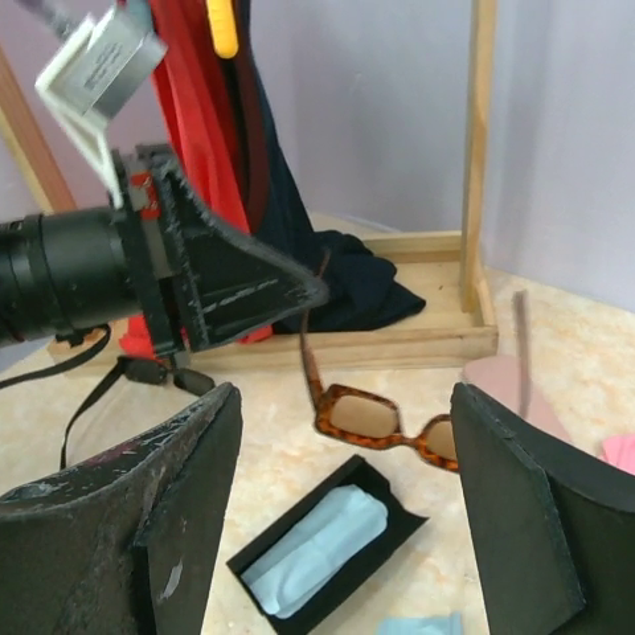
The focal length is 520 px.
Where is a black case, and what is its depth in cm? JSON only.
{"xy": [355, 472], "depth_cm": 51.5}
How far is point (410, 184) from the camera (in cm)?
81.7
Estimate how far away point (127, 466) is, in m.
0.085
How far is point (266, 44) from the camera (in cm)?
82.7
